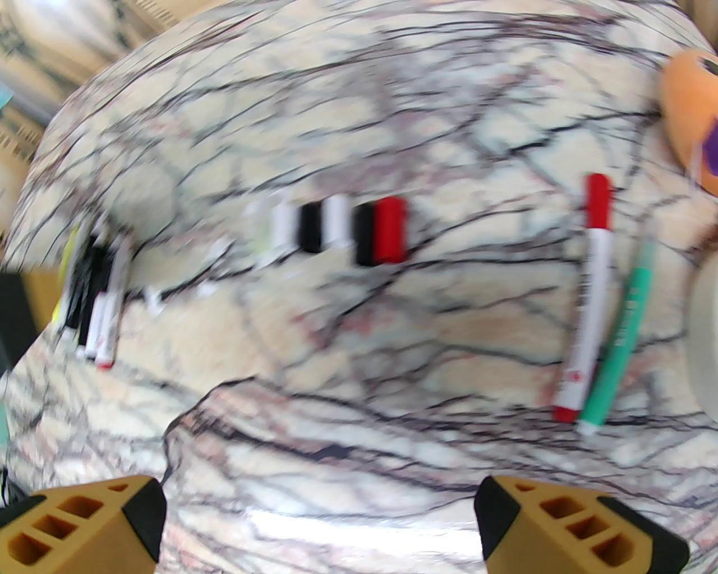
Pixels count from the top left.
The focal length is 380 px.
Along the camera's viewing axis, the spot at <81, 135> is 445 mm out.
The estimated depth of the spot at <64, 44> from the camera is 439 mm.
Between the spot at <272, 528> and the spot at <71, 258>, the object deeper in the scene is the spot at <71, 258>.
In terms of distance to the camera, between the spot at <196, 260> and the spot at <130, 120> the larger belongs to the spot at <130, 120>.
